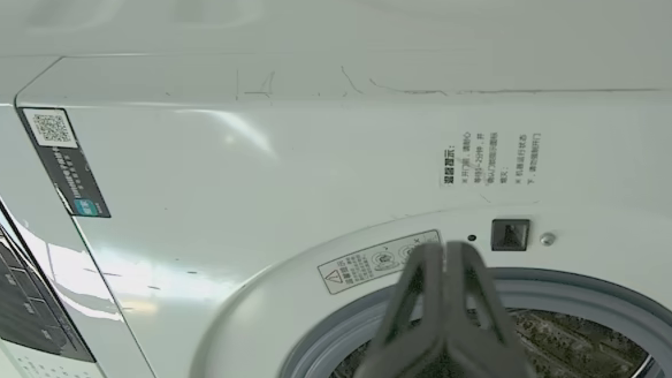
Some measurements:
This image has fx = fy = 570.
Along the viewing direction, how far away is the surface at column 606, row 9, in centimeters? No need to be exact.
Roughly 33 centimeters

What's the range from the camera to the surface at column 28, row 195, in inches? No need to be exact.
Roughly 13 inches

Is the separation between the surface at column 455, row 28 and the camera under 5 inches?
No

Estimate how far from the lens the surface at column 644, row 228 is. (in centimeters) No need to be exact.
Roughly 30 centimeters

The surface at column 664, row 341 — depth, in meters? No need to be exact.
Roughly 0.35 meters

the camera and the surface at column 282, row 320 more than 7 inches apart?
Yes

